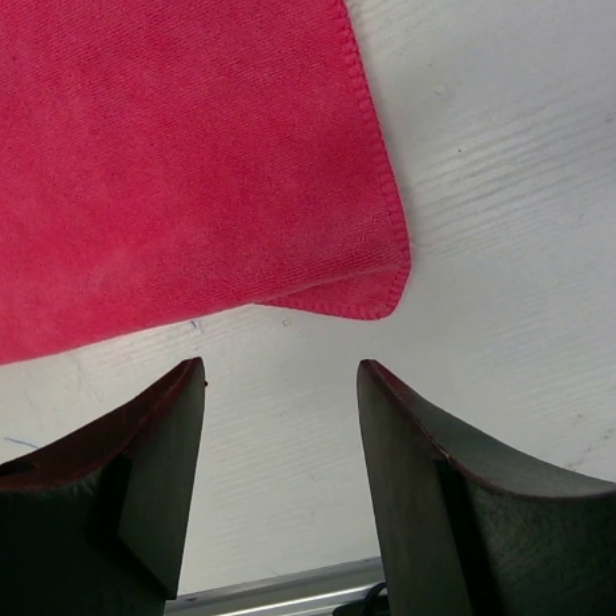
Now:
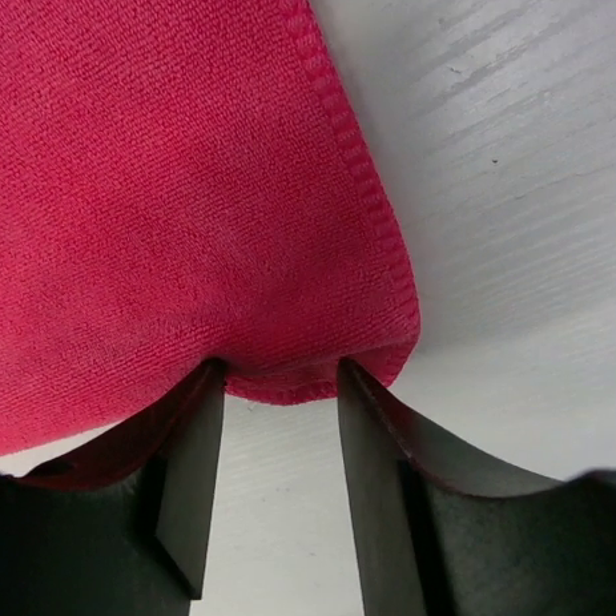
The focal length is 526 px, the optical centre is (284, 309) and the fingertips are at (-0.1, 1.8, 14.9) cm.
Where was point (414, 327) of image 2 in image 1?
[405, 261]
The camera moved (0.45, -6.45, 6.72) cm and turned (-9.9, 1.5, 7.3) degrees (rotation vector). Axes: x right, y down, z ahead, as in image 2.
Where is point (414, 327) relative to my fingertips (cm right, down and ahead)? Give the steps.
Match in image 1: (405, 261)
Lens distortion: small
Without the rotation = (405, 261) rotated by (9.9, -1.5, -7.3) degrees = (381, 153)
Shift in y = 153 - 327 = -174 px
Pixels from centre = 153 - 309 = -156 px
Depth = (focal length * move down - pixels from centre * move ahead) / shift = (526 * (-6.45) - (-156) * 6.72) / (-174) = (-3392.7 - (-1048.32)) / (-174) = -2344.38 / (-174) = 13.5 cm
Right of the camera = (x - centre x) * depth / focal length = (414 - 284) * 13.5 / 526 = 3.3 cm
Down from the camera = (y - centre y) * depth / focal length = (327 - 309) * 13.5 / 526 = 0.5 cm
From the fingertips = (right, down, depth) - fingertips = (3.3, 0.5, 13.5) - (-0.1, 1.8, 14.9) = (3.4, -1.3, -1.4) cm
If I closed now, would that point be between the fingertips? no
